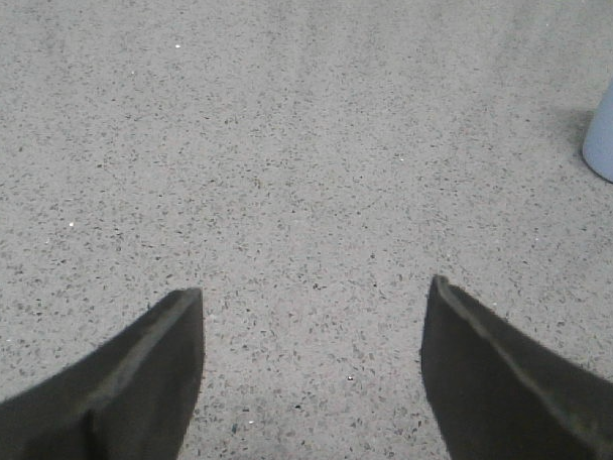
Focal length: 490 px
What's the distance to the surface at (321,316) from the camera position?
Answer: 10.3 in from the camera.
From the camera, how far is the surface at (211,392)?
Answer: Approximately 9.0 in.
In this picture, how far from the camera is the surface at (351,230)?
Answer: Somewhere near 11.8 in.
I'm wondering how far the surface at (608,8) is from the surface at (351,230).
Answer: Approximately 19.3 in.
